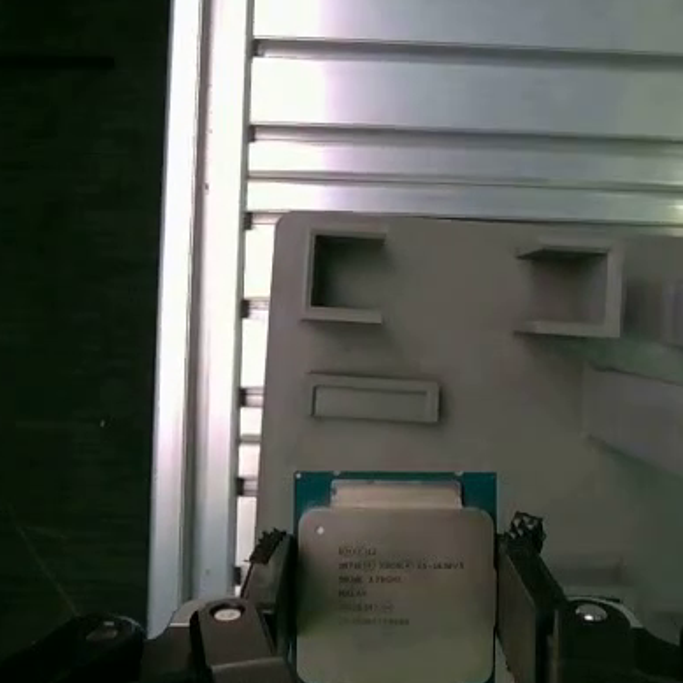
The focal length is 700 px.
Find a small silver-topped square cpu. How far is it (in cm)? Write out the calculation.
Pixel: (397, 582)
Edge pixels: (299, 597), (494, 597)
Span in pixels = 494 - 299 = 195 px
Physical span ≈ 4.2 cm
Depth = focal length * physical span / span in pixels = 700 * 4.2 / 195 = 15.1 cm
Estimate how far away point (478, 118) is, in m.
0.321
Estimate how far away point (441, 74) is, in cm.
32.1
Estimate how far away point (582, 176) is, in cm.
32.1
